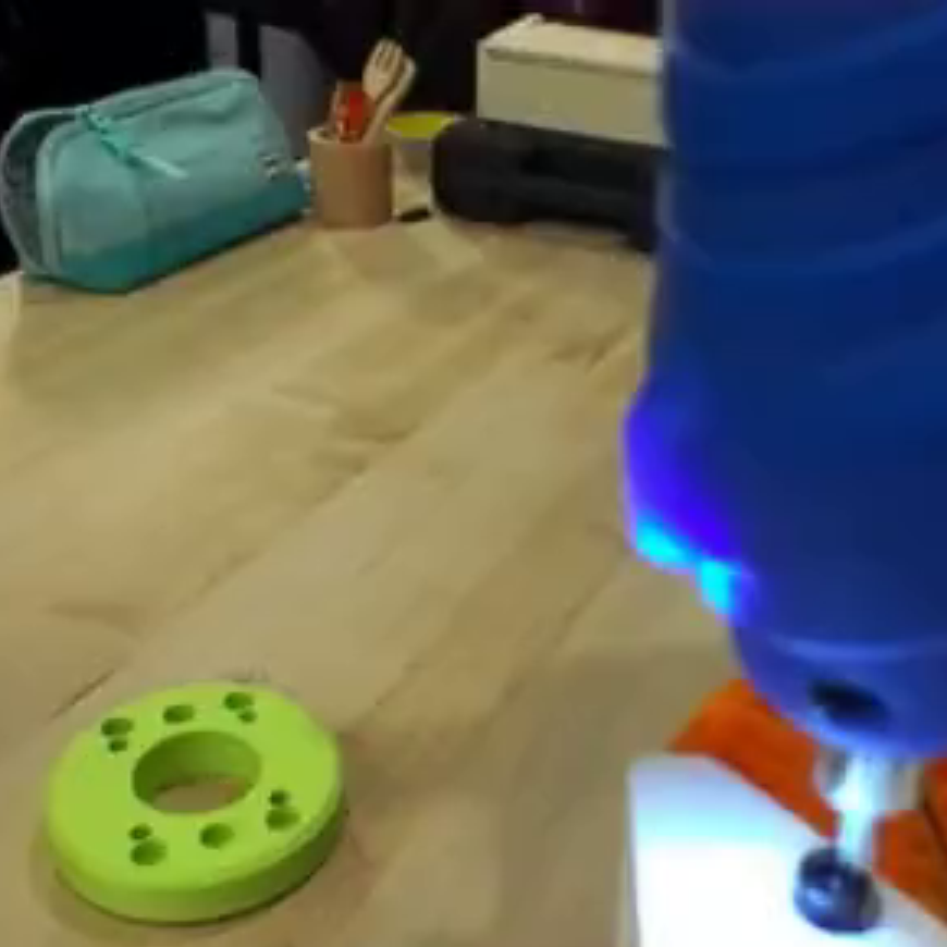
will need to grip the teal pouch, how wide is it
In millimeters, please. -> 108
